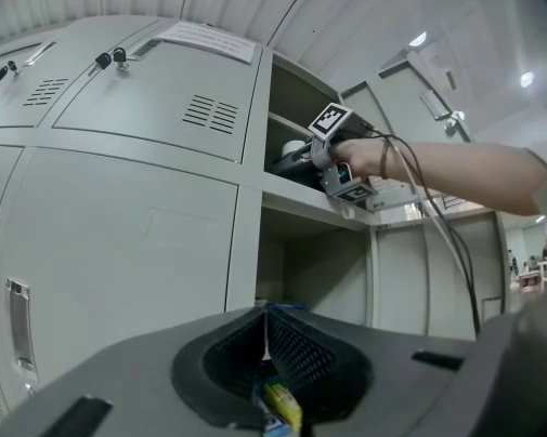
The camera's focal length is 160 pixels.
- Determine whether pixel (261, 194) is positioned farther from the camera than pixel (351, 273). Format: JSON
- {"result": false}
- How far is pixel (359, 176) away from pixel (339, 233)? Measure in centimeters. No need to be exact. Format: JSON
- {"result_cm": 23}
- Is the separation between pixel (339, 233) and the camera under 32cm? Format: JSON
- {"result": false}
